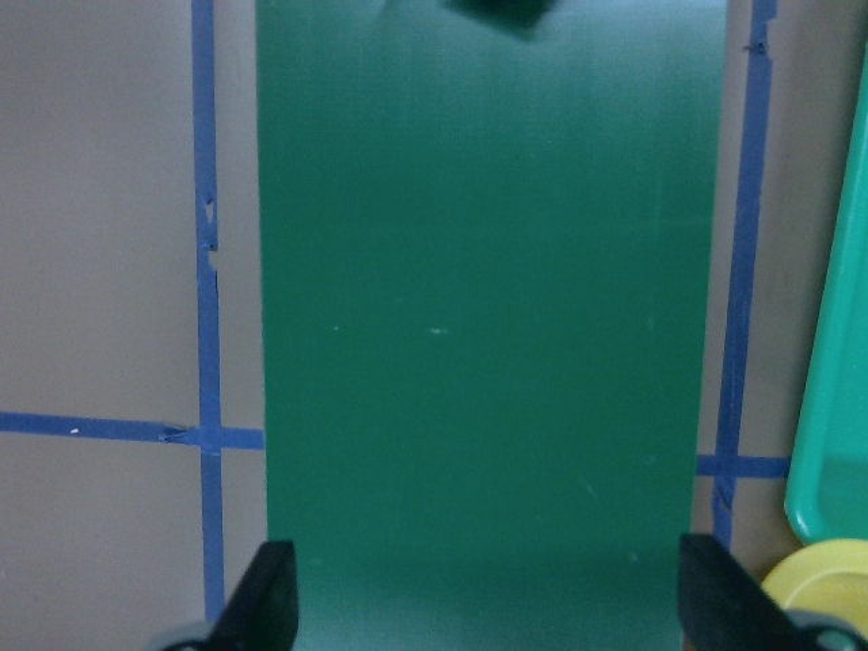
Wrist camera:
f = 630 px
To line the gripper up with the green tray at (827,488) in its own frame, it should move 6.2 in to the right and 1.0 in down.
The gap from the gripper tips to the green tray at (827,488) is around 7.7 in.
